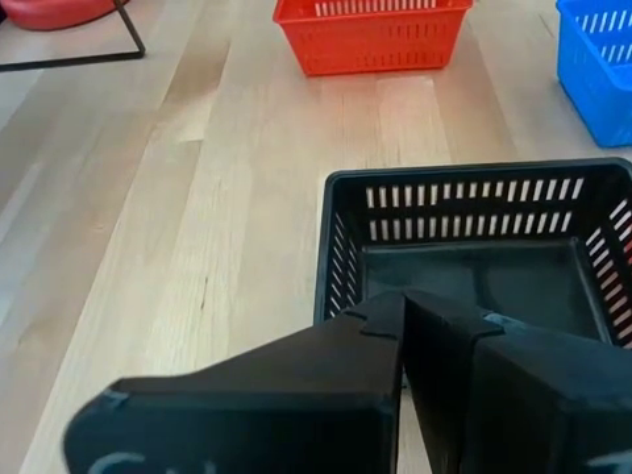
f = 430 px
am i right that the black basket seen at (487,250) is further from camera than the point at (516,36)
No.
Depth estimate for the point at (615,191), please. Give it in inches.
Approx. 8.2 inches.
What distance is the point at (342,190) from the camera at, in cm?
Approx. 23.7 centimeters.
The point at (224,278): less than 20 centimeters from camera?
No.
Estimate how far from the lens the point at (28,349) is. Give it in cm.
Approx. 26.5 centimeters.
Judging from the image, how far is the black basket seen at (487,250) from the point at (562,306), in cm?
Approx. 5.4 centimeters.
